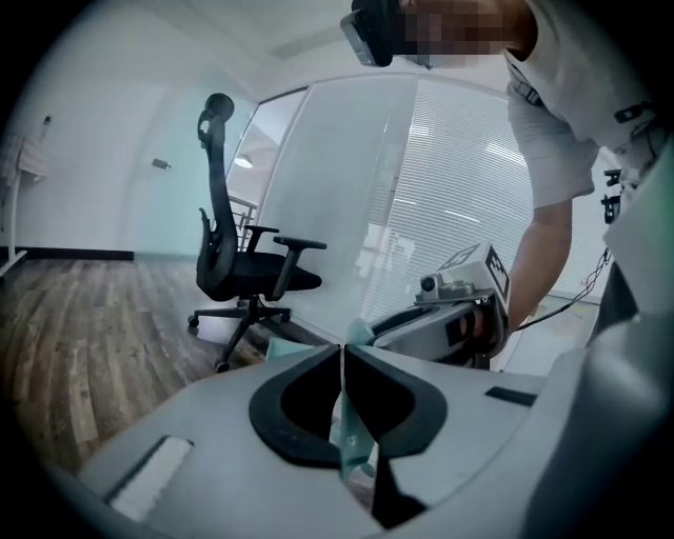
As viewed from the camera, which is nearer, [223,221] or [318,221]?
[223,221]

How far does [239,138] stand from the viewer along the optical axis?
159.4 centimetres

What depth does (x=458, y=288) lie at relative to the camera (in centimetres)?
13.0

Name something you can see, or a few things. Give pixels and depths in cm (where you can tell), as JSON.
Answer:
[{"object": "handle", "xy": [353, 442]}, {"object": "black office chair", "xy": [248, 268], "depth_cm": 65.2}]

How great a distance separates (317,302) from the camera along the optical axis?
1.082 m

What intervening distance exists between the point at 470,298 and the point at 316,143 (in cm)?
157.2

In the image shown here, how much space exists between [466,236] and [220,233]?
122.7 centimetres

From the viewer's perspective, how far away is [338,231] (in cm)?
106.5

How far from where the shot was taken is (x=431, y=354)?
3.93 inches

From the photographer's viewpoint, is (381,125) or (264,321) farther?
(381,125)

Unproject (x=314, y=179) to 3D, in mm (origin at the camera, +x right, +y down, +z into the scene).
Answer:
(-176, -705, 1164)

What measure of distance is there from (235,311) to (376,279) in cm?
83.0

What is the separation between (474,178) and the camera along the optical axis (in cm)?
76.4

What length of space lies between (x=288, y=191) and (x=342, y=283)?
911 millimetres

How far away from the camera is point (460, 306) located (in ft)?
0.371

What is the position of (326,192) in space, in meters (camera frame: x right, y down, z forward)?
(-0.071, -0.567, 1.119)

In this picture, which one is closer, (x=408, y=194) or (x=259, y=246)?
(x=408, y=194)

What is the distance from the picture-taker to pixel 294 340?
88.5cm
